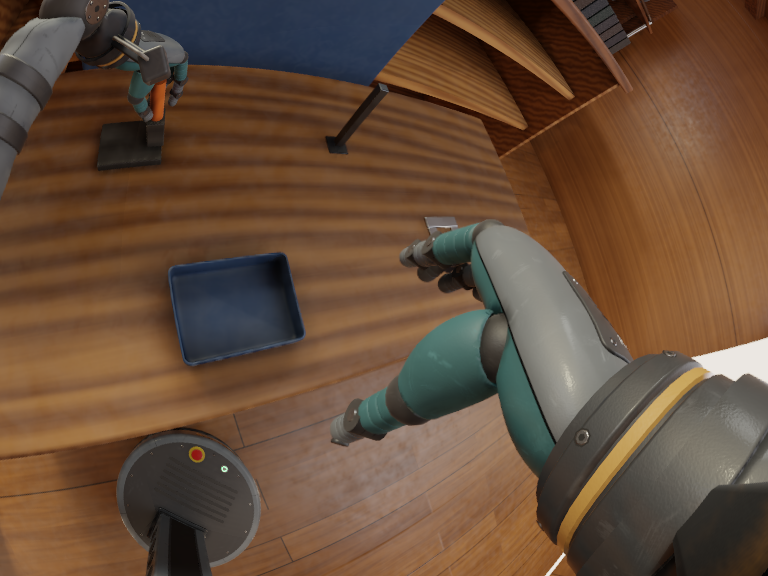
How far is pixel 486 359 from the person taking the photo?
9.4cm

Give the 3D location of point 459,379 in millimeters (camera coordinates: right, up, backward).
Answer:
(23, -28, -98)

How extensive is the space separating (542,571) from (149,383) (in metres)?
2.808

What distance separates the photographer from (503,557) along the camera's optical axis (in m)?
1.509

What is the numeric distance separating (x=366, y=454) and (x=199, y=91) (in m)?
1.345

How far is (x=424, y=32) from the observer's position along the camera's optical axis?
125.6 cm

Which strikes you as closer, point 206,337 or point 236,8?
point 206,337

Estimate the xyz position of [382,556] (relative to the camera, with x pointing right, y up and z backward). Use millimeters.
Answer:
(-7, -1191, -1157)

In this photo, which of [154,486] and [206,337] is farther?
[154,486]

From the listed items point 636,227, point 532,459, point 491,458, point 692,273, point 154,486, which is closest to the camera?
point 532,459

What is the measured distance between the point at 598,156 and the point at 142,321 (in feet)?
11.518

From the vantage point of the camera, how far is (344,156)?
58.2 cm

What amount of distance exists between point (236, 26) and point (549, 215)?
2980 millimetres

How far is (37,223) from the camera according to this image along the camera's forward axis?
0.267m

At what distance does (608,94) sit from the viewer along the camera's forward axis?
2327mm

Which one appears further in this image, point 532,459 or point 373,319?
point 373,319

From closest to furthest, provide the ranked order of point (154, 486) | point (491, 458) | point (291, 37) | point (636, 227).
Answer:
point (291, 37)
point (154, 486)
point (491, 458)
point (636, 227)

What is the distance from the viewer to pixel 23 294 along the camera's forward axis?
9.57 inches

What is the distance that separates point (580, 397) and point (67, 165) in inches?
22.98

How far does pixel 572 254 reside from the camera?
2.924 m

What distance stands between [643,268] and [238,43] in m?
3.310

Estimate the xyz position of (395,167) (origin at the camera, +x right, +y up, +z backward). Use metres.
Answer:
(0.023, 0.243, -0.648)

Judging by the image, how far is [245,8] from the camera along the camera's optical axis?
491 millimetres
